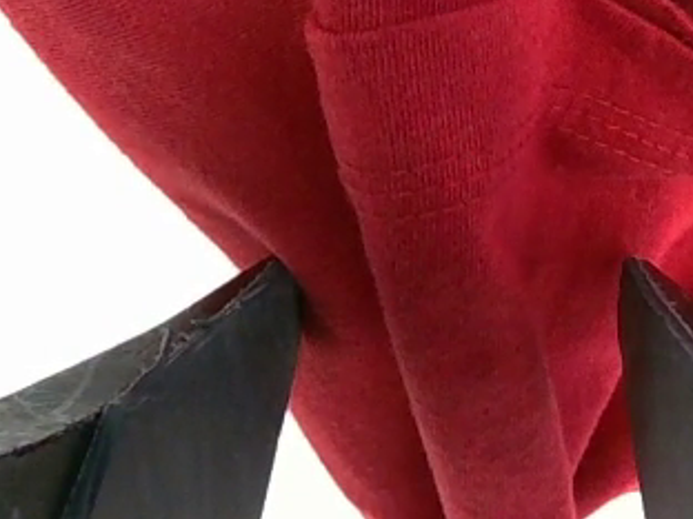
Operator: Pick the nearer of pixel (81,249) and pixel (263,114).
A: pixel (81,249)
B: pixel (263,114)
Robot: B: pixel (263,114)
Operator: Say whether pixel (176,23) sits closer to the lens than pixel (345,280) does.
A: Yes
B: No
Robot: A: Yes
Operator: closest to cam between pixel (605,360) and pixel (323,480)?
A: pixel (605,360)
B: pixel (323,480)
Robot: A: pixel (605,360)
